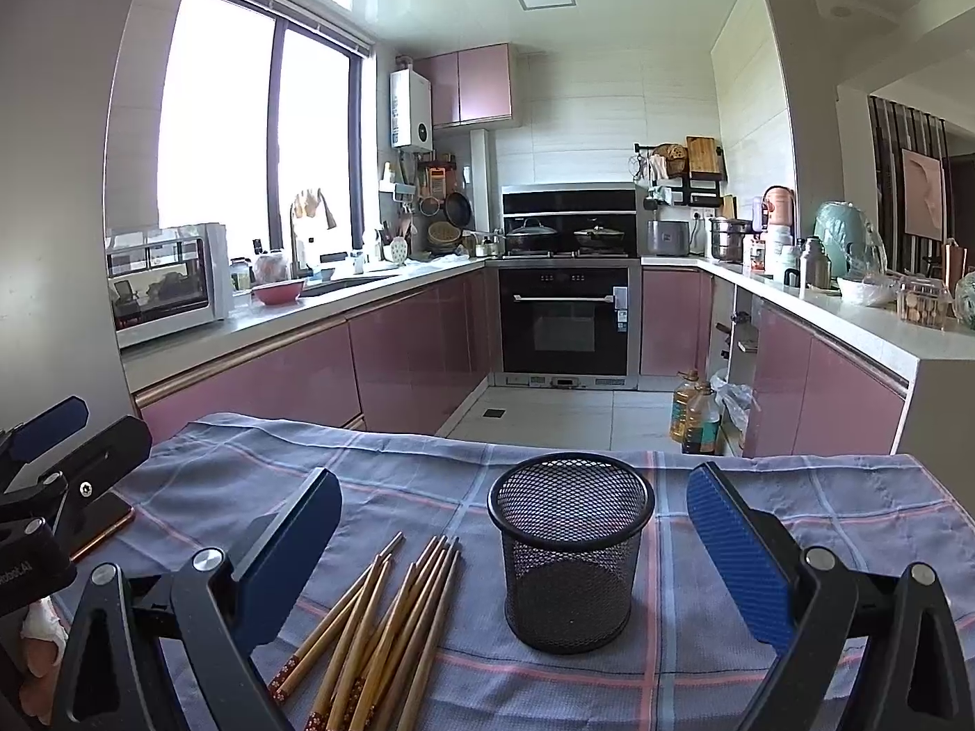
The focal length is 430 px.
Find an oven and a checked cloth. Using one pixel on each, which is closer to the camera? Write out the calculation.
Oven: at (565, 324), depth ≈ 246.9 cm
Checked cloth: at (565, 700), depth ≈ 17.1 cm
Comparison: 17.1 < 246.9
Closer to the camera: checked cloth
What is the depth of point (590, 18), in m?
1.944
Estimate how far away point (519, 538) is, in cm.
18.8
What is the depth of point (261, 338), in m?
0.850
